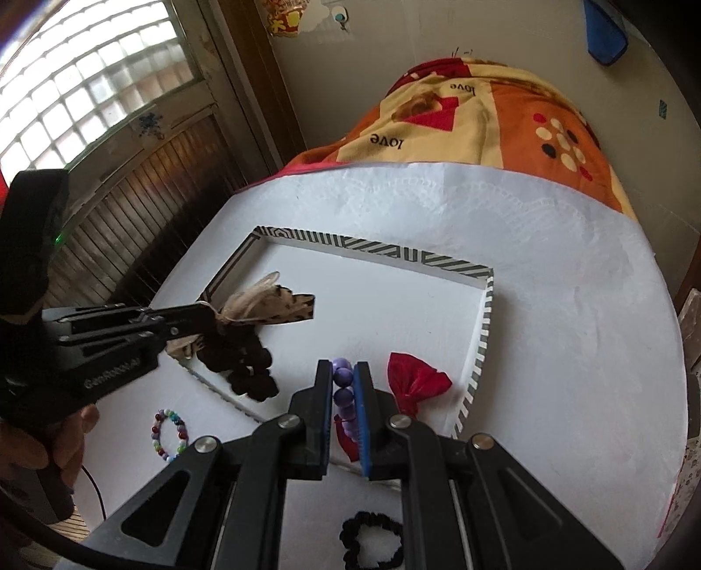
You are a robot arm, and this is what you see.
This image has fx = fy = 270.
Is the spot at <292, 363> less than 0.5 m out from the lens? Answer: Yes.
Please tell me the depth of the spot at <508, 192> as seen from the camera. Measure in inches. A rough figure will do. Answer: Approximately 11 in.
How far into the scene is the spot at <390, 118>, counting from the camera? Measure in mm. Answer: Looks like 391 mm.
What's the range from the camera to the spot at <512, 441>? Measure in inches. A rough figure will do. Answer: Its depth is about 7 in.
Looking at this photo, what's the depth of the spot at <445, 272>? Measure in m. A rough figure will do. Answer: The depth is 0.29 m.
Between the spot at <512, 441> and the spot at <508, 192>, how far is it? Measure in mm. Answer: It comes to 292 mm.
